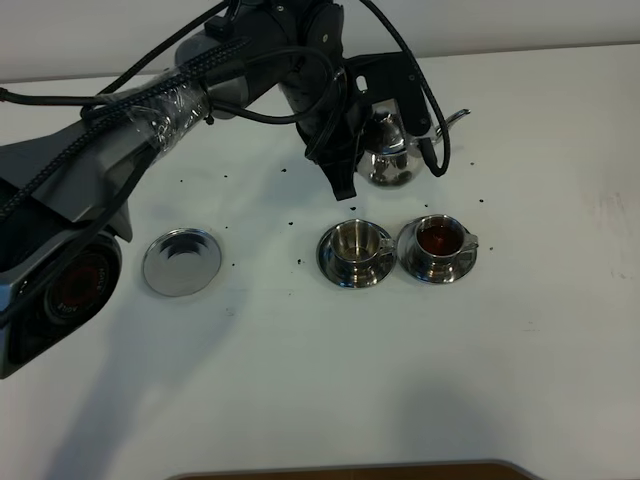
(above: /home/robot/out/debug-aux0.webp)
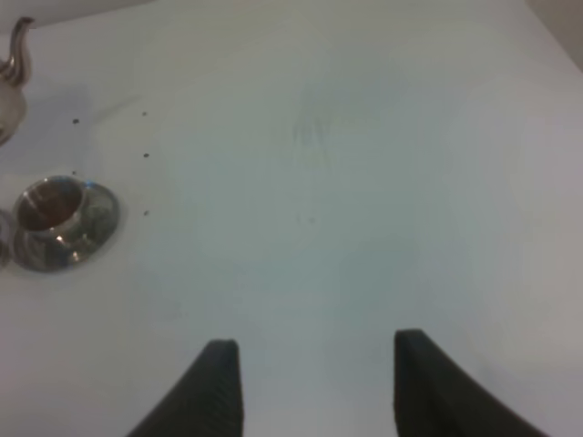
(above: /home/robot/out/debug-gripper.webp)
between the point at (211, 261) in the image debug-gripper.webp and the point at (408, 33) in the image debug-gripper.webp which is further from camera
The point at (408, 33) in the image debug-gripper.webp.
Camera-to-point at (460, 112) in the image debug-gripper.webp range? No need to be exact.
0.38 m.
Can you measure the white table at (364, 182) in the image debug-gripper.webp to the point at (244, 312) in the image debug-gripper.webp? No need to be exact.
0.11 m.
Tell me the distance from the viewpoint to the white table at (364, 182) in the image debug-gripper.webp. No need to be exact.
0.35 m.
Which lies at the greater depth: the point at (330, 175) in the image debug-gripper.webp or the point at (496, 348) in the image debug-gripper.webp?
The point at (330, 175) in the image debug-gripper.webp.
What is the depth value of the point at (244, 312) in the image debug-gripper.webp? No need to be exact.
0.30 m.
